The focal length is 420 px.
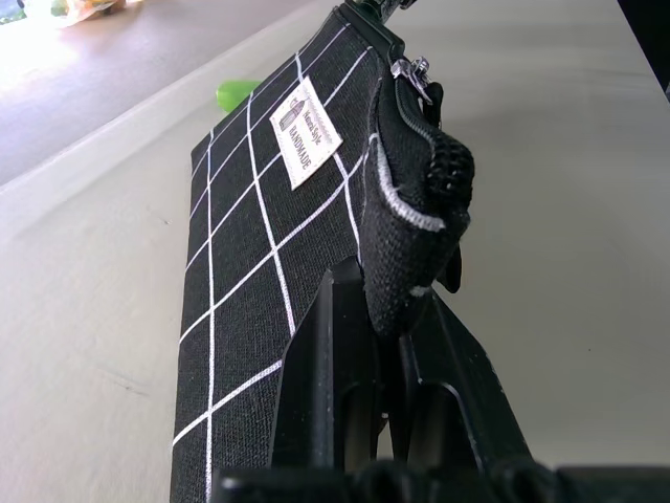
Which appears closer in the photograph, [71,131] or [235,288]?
[235,288]

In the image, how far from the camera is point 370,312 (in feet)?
0.225

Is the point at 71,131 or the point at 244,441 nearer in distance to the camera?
the point at 244,441

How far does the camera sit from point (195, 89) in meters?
0.328

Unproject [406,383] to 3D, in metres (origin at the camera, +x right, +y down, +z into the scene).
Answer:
(0.011, 0.020, 0.062)

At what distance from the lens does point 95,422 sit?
158 millimetres

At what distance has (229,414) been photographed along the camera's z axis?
0.121 metres

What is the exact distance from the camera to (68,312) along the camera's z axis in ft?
0.628

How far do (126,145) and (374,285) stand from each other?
0.277 meters

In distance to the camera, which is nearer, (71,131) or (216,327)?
(216,327)

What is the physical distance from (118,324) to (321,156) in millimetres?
121

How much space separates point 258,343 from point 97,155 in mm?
222

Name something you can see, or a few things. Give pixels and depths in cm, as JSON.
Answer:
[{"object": "zipper", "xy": [412, 114], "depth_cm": 7.5}]

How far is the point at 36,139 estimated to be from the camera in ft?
0.955

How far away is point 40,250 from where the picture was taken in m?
0.218

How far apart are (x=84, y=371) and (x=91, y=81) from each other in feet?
0.961

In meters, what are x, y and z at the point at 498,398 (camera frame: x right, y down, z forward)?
(0.025, 0.022, 0.061)

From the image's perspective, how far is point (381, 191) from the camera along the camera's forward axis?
6.3cm
